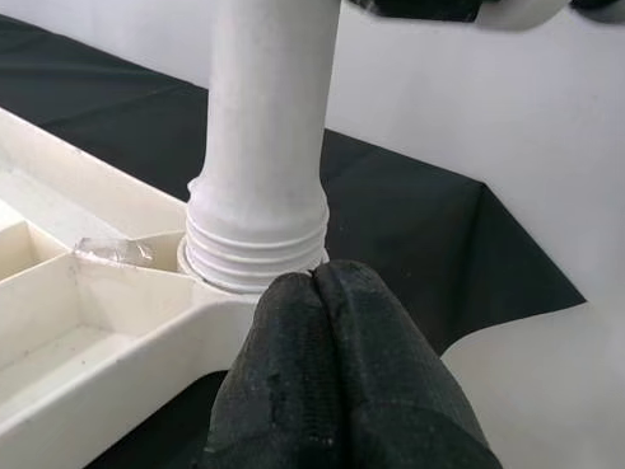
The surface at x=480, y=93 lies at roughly 34.9 cm from the camera.
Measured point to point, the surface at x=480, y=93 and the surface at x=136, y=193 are 23.4 cm apart.
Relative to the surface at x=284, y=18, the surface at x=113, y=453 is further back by 2.4 cm.
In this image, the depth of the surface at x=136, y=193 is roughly 24.4 cm.
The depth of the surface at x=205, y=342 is 18.2 cm.
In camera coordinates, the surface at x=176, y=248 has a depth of 19.7 cm.
